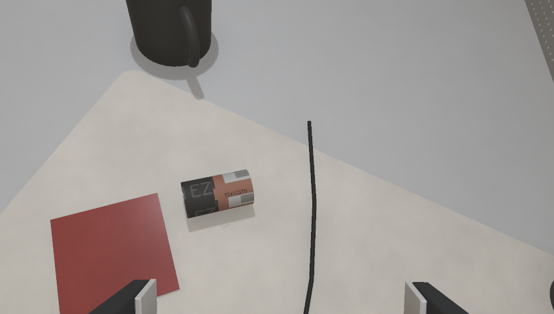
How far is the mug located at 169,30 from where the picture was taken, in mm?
353 millimetres.
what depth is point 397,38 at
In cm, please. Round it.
Looks like 49 centimetres.
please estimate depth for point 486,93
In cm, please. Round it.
I'd estimate 47 centimetres.
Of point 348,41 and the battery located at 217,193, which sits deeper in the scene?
I'd go with point 348,41.
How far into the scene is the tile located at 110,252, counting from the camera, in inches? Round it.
The camera is 12 inches from the tile located at 110,252.
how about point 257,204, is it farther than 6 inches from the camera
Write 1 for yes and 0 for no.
1
